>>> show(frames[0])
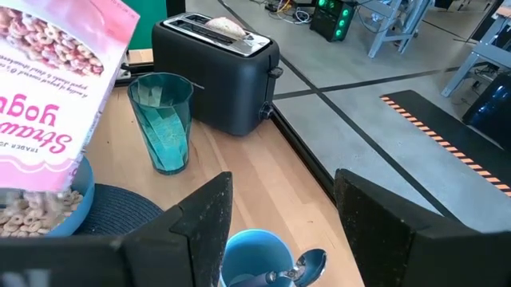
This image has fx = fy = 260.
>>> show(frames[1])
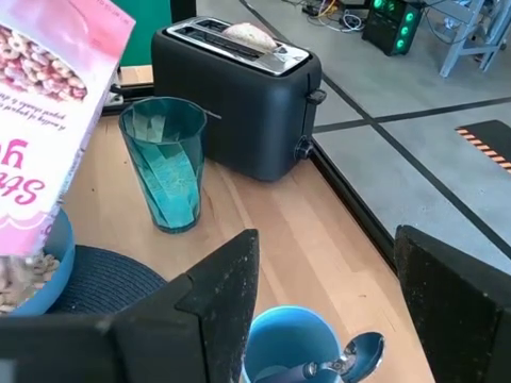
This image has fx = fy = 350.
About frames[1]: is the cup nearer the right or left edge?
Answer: left
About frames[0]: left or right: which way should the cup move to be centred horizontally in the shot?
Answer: right
